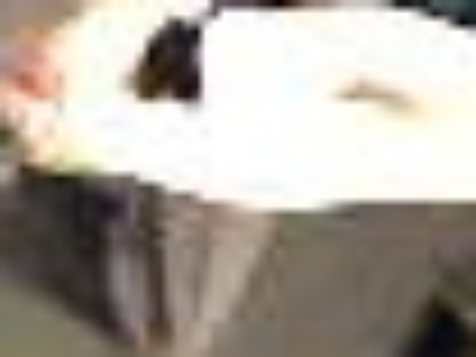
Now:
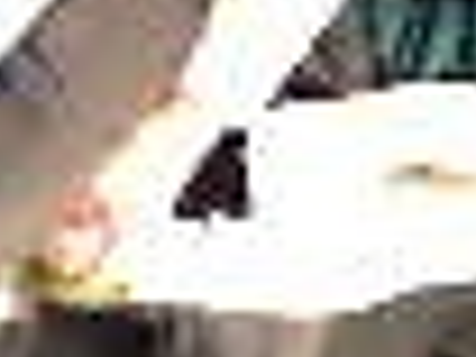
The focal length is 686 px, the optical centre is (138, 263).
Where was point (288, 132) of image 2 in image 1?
[239, 33]
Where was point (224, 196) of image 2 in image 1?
[175, 85]
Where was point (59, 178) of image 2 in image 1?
[9, 39]
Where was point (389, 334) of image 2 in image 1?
[386, 271]
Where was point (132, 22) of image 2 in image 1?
out of view
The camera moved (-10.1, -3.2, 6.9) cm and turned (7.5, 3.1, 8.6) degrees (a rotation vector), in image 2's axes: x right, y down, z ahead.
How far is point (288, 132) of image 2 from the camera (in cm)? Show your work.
In image 1: (239, 33)
Lens distortion: too large to triangulate
Estimated depth ≈ 63.7 cm
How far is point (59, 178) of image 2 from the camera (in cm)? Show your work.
In image 1: (9, 39)
Lens distortion: too large to triangulate
Estimated depth ≈ 45.8 cm
